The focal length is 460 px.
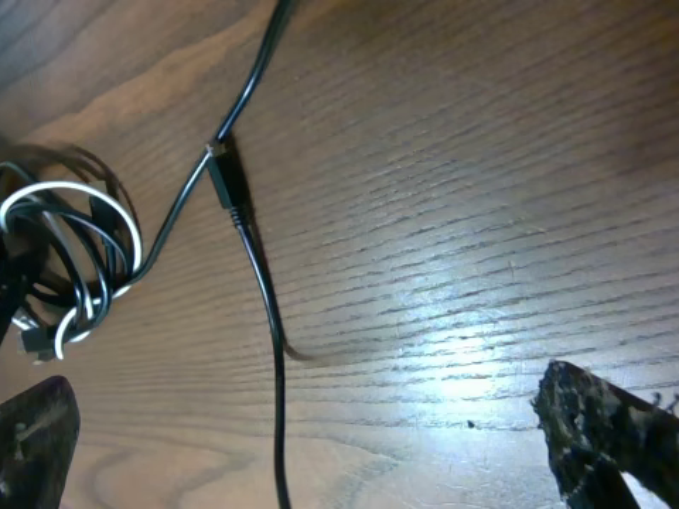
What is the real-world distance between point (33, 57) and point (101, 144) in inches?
2.19

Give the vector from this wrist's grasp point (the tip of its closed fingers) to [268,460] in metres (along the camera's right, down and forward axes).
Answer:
(-0.029, 0.077, 0.150)

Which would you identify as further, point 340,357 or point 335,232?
point 340,357

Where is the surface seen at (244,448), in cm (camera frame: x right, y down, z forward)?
(-5.3, 10.8, 25.0)

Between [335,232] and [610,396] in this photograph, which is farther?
[335,232]

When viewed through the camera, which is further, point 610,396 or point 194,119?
point 194,119

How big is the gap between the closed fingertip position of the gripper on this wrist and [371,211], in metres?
0.093

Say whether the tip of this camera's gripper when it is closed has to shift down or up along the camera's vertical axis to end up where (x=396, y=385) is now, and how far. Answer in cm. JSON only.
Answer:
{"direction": "down", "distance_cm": 2.0}

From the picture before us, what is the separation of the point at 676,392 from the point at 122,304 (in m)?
0.247

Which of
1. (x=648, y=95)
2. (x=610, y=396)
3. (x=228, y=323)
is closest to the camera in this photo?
(x=610, y=396)

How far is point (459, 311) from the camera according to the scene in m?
0.171

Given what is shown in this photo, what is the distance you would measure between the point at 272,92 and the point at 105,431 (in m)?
0.269

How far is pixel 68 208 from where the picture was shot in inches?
9.06

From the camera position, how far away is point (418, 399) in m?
0.192

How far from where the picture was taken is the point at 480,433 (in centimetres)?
18.5

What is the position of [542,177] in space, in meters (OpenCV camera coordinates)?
(0.061, -0.023, 0.145)

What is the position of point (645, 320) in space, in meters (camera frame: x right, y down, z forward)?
(0.093, 0.020, 0.148)

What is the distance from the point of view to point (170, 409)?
265 millimetres

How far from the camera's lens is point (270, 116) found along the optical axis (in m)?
0.172

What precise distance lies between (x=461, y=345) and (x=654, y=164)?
0.083 m

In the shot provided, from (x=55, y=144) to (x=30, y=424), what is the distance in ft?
0.642

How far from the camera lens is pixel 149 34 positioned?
0.180m

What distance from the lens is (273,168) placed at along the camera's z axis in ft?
0.590

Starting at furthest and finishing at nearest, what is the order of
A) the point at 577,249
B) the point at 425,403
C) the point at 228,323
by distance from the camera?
the point at 228,323, the point at 425,403, the point at 577,249

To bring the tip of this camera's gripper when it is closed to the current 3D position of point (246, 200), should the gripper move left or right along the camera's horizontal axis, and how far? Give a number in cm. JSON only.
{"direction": "left", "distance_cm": 3.0}

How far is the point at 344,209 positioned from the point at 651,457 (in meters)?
0.122

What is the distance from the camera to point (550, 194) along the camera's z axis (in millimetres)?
146
